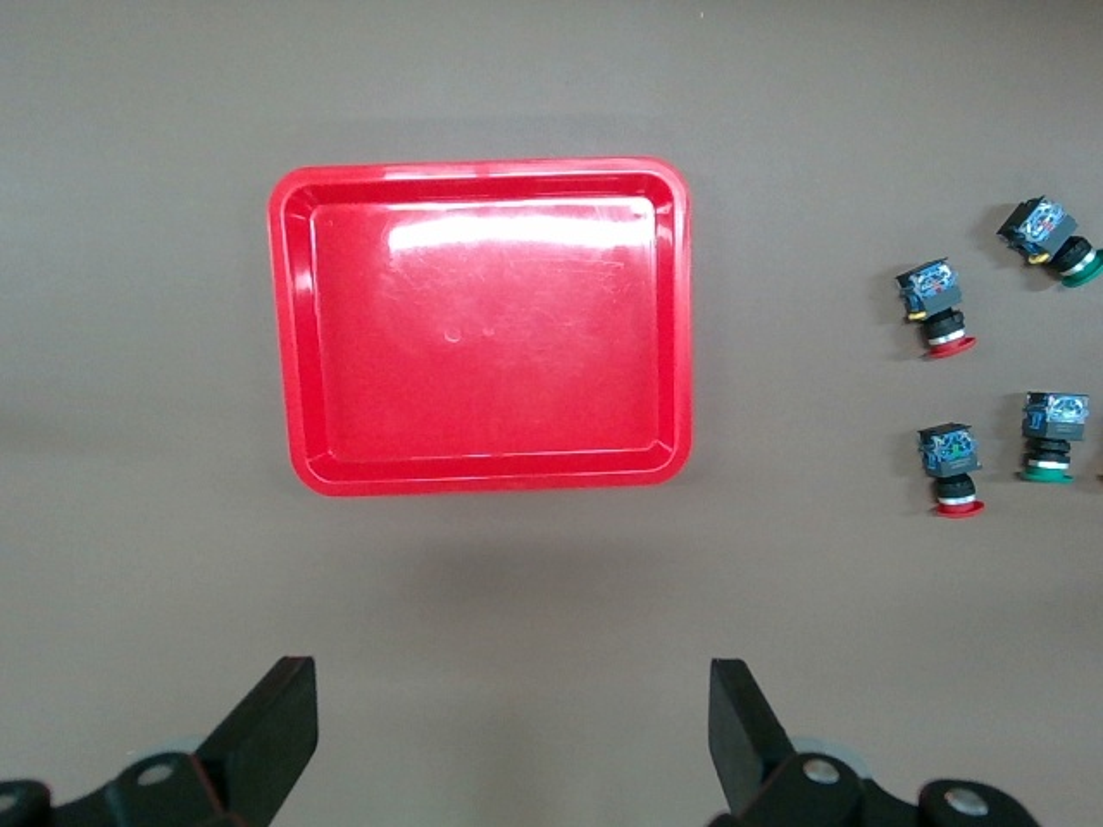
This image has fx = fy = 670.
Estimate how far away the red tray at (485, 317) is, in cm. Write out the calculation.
Real span ≈ 32.8 cm
Edges: (280, 333), (690, 319)
Apparent span = √((690 - 280)² + (333 - 319)²) = 410 px
Distance = focal length · real span / apparent span = 670 · 32.8 / 410 = 53.6 cm
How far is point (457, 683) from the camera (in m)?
0.611
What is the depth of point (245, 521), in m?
0.583
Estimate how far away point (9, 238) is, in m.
0.541
